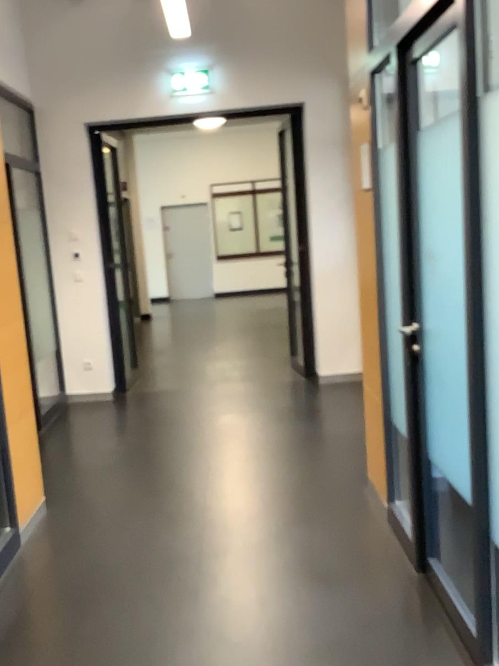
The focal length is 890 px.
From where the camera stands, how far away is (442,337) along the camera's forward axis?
9.89 feet

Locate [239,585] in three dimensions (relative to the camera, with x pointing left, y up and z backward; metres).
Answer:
(0.04, -1.03, -3.59)

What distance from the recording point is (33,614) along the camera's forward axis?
3429 millimetres

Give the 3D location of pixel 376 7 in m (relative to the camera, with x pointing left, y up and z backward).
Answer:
(-0.56, 1.45, -4.13)

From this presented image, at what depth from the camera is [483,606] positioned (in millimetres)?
2769

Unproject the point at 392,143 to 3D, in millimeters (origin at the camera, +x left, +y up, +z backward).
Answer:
(-542, 716, -3477)

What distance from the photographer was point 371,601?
11.0 feet

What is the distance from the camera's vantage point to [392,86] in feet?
11.3

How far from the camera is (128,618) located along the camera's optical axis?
3338 mm

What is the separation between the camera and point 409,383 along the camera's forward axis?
3.66 metres

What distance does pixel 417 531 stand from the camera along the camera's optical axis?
149 inches

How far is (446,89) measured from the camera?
9.57 ft
